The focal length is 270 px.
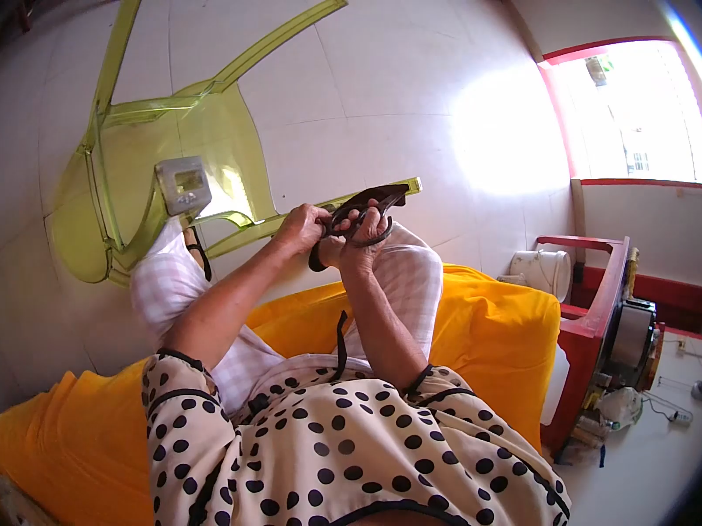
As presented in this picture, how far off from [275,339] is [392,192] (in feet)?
1.224

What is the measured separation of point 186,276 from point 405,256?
37.3cm

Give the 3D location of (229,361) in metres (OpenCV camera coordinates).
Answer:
(-0.176, 0.144, 0.345)

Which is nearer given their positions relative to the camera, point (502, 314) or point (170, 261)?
point (170, 261)

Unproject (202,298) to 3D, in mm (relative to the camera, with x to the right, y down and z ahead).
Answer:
(-179, 43, 288)

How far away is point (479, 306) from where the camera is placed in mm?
573

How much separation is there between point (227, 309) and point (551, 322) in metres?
0.658

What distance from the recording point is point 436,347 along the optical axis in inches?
22.02

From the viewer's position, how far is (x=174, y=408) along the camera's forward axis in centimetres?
18.6

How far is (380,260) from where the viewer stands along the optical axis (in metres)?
0.540

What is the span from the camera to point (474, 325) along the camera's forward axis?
22.34 inches

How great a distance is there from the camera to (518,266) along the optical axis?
1.430m

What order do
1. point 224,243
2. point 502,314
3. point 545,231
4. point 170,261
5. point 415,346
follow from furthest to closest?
point 545,231
point 224,243
point 502,314
point 415,346
point 170,261

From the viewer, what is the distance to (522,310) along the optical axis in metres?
0.534

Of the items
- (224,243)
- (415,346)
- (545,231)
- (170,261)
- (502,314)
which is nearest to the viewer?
(170,261)

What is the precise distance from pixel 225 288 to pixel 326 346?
252mm

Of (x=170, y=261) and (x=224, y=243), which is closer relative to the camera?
(x=170, y=261)

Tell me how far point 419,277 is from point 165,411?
43.3 cm

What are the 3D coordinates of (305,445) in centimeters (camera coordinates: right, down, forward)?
(-3.7, 15.7, 19.0)

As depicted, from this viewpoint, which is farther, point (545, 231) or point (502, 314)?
point (545, 231)

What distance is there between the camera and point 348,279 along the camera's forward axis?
0.416m

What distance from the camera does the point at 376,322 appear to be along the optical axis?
0.381 m

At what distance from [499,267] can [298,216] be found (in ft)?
4.802
